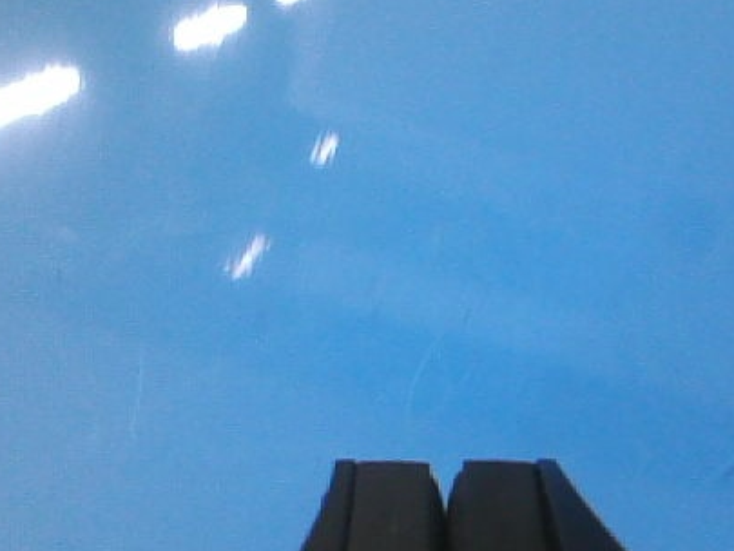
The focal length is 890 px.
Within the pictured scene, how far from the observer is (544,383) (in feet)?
0.76

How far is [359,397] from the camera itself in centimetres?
23.7

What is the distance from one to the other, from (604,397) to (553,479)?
0.435ft

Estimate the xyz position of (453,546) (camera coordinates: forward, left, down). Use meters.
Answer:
(0.091, -0.009, 0.028)

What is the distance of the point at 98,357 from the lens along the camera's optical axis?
0.24 meters

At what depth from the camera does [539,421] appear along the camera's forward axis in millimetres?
230

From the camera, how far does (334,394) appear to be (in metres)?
0.24

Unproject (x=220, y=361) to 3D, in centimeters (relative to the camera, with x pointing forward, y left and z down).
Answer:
(24.0, 3.8, 2.3)

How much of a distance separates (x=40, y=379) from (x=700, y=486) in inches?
6.78

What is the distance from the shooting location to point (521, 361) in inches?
9.16

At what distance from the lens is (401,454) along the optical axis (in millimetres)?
234

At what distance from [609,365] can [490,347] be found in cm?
3.2

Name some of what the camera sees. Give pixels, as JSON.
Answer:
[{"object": "blue door", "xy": [626, 156]}]

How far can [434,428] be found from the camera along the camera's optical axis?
0.766 ft

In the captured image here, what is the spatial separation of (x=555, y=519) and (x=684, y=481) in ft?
0.48
